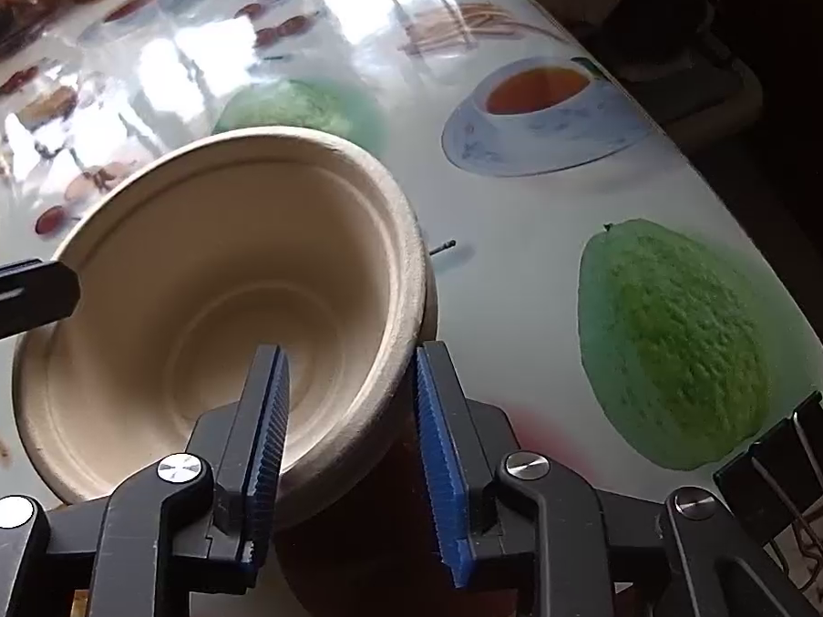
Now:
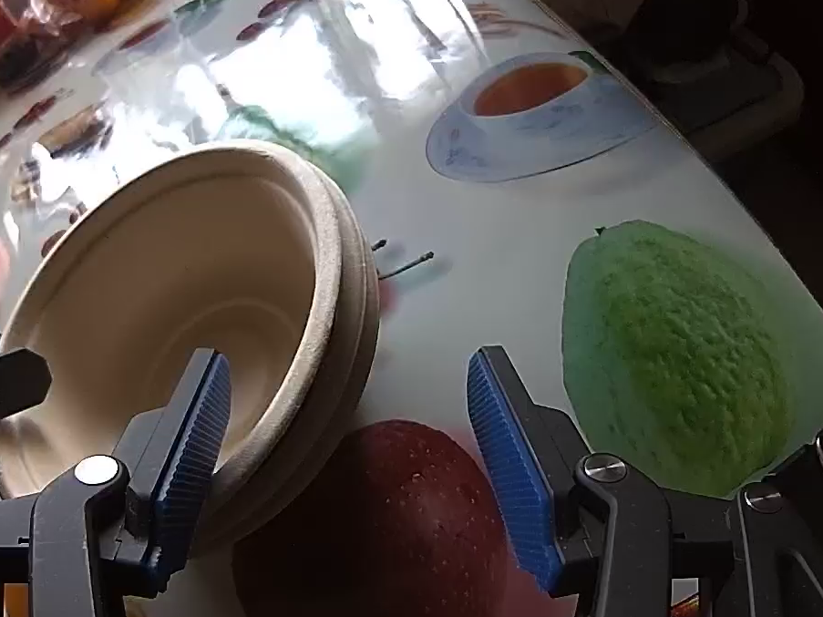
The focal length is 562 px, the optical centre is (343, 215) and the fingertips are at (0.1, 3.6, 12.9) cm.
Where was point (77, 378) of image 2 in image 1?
[106, 352]
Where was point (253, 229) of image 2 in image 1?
[299, 214]
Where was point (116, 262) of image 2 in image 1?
[146, 238]
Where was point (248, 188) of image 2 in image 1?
[300, 174]
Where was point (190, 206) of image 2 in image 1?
[230, 188]
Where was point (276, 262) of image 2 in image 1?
[318, 248]
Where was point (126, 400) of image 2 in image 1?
[153, 376]
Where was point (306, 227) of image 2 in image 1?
[372, 219]
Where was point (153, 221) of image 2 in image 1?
[188, 201]
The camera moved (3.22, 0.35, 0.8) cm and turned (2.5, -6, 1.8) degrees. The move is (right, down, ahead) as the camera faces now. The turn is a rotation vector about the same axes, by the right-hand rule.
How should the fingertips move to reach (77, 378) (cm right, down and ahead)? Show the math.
Match in image 1: (106, 352)
Lens distortion: too large to triangulate
Depth ≈ 17.6 cm
Right of the camera ≈ -9.4 cm
Down from the camera ≈ 5.8 cm
Offset = (right, down, depth) - fingertips = (-9.4, 5.8, 17.6) - (0.1, 3.6, 12.9) = (-9.5, 2.2, 4.7) cm
Between the fingers? no
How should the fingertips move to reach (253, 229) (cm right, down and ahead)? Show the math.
Match in image 1: (299, 214)
Lens distortion: small
With the camera's turn undone = (299, 214) rotated by (-2.5, 6, -1.8) degrees = (358, 239)
Shift in x = 358 - 253 = 105 px
Pixels from centre = 358 - 343 = 15 px
Depth = (focal length * move right - pixels from centre * move ahead) / shift = (562 * 3.22 - 15 * 0.8) / 105 = (1809.64 - 12) / 105 = 1797.64 / 105 = 17.1 cm
Right of the camera = (x - centre x) * depth / focal length = (253 - 343) * 17.1 / 562 = -2.7 cm
Down from the camera = (y - centre y) * depth / focal length = (229 - 215) * 17.1 / 562 = 0.4 cm
Offset = (right, down, depth) - fingertips = (-2.7, 0.4, 17.1) - (0.1, 3.6, 12.9) = (-2.8, -3.2, 4.2) cm
Between the fingers? no
